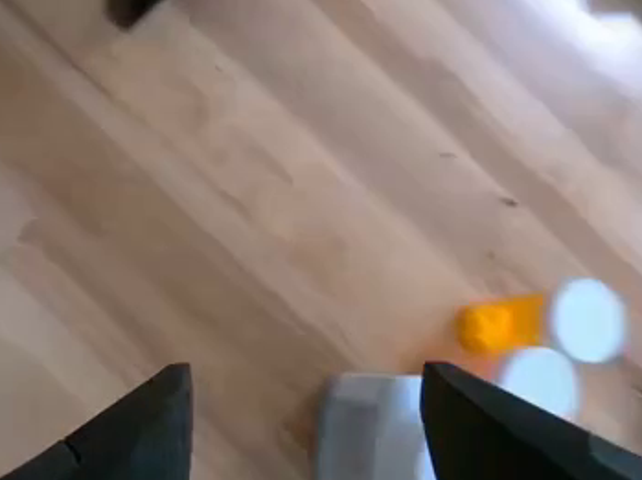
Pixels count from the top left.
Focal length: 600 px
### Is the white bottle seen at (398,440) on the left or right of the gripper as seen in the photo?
Right

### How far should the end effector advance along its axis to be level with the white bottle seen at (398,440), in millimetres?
43 millimeters

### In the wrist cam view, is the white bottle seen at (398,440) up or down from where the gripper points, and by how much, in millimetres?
42 millimeters down

